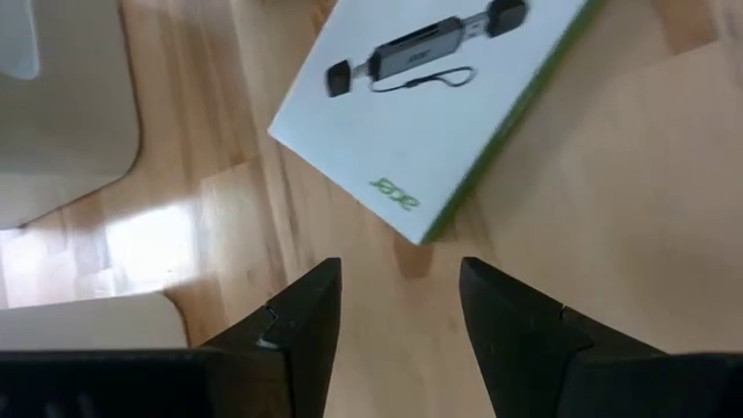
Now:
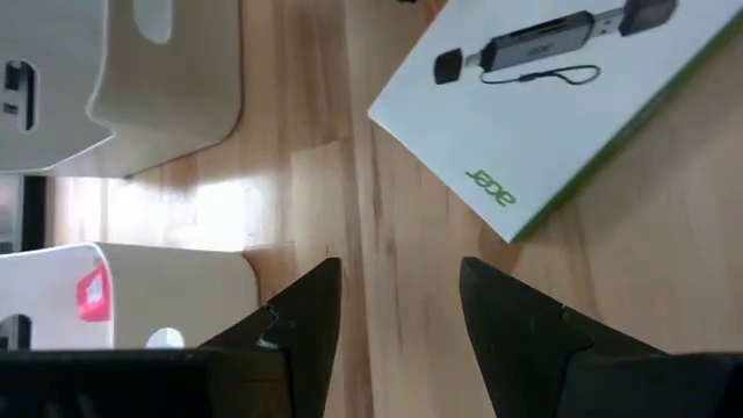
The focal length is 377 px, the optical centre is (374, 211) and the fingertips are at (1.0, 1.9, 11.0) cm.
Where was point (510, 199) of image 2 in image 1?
[413, 202]
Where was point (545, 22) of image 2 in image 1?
[419, 30]
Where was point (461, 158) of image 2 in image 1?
[361, 168]
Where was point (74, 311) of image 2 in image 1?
out of view
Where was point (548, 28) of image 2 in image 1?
[423, 35]
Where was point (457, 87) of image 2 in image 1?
[349, 98]
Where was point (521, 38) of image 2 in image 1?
[402, 46]
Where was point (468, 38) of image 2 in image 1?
[354, 49]
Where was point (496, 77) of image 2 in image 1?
[384, 85]
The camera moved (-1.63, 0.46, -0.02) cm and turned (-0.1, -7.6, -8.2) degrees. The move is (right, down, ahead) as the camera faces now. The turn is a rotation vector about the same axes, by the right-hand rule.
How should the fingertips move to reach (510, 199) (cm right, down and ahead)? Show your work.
Match in image 1: (413, 202)
Lens distortion: small
With the camera's turn undone = (413, 202) rotated by (0.1, 7.6, 8.2) degrees = (465, 211)
Disparity in x = 465 - 510 = -45 px
Pixels from centre = 465 - 374 = 91 px
Depth = (focal length * move right - pixels from centre * move ahead) / disparity = (377 * (-1.63) - 91 * (-0.02)) / (-45) = (-614.51 - (-1.82)) / (-45) = -612.69 / (-45) = 13.6 cm
Right of the camera = (x - centre x) * depth / focal length = (510 - 374) * 13.6 / 377 = 4.9 cm
Down from the camera = (y - centre y) * depth / focal length = (199 - 211) * 13.6 / 377 = -0.4 cm
Offset = (right, down, depth) - fingertips = (4.9, -0.4, 13.6) - (1.0, 1.9, 11.0) = (3.9, -2.3, 2.6) cm
Is that point where the fingertips would close? no
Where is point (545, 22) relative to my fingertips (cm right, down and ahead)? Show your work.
Match in image 1: (419, 30)
Lens distortion: small
With the camera's turn undone = (419, 30) rotated by (0.1, 7.6, 8.2) degrees = (497, 36)
Disparity in x = 497 - 545 = -48 px
Pixels from centre = 497 - 374 = 123 px
Depth = (focal length * move right - pixels from centre * move ahead) / disparity = (377 * (-1.63) - 123 * (-0.02)) / (-48) = (-614.51 - (-2.46)) / (-48) = -612.05 / (-48) = 12.8 cm
Right of the camera = (x - centre x) * depth / focal length = (545 - 374) * 12.8 / 377 = 5.8 cm
Down from the camera = (y - centre y) * depth / focal length = (22 - 211) * 12.8 / 377 = -6.4 cm
Offset = (right, down, depth) - fingertips = (5.8, -6.4, 12.8) - (1.0, 1.9, 11.0) = (4.8, -8.3, 1.8) cm
Is that point where the fingertips would close? no
